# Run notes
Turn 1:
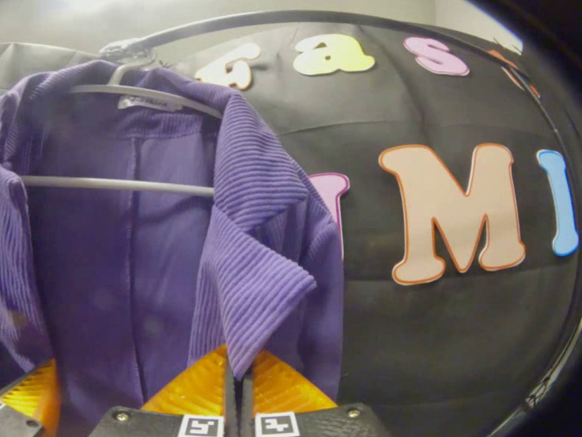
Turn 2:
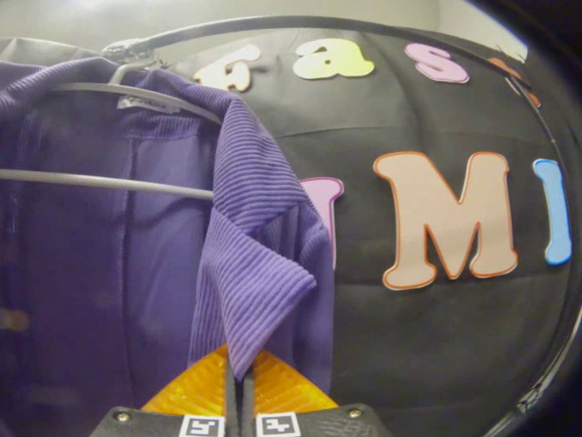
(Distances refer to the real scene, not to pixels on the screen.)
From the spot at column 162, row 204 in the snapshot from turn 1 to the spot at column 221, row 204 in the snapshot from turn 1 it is 7 cm.
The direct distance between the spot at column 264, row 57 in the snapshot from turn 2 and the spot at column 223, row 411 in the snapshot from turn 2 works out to 95 cm.
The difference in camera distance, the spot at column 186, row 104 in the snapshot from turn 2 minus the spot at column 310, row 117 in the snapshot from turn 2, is -40 cm.
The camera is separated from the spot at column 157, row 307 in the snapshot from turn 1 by 14 cm.
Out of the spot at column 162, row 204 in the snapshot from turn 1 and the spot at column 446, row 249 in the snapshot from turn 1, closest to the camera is the spot at column 162, row 204 in the snapshot from turn 1.
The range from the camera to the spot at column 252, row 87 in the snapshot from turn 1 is 66 cm.
